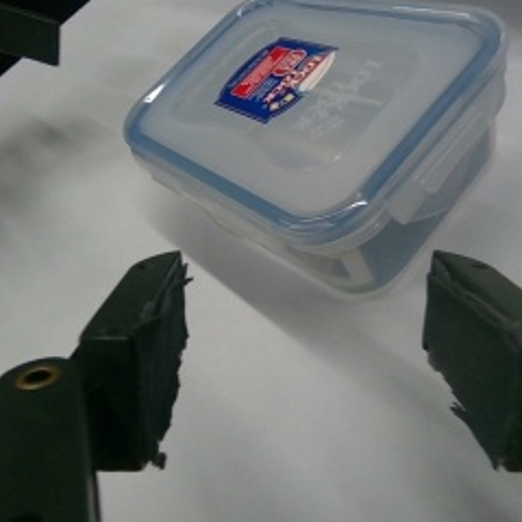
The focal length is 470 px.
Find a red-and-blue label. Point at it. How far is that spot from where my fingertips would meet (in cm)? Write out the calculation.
Where the fingertips would meet: pixel (304, 288), depth ≈ 11.2 cm
Red-and-blue label: pixel (281, 72), depth ≈ 16.2 cm
Forward = object depth - fingertip depth = 16.2 - 11.2 = 5.0 cm
Right of the fingertips ≈ -0.4 cm
Down from the fingertips ≈ -7.1 cm
Distance = √(forward² + right² + down²) = √(5.0² + (-0.4)² + (-7.1)²) = 8.7 cm
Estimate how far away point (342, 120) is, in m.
0.136
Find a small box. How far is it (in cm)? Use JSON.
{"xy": [314, 125], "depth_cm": 14.0}
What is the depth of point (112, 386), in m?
0.069
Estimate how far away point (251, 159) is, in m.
0.145
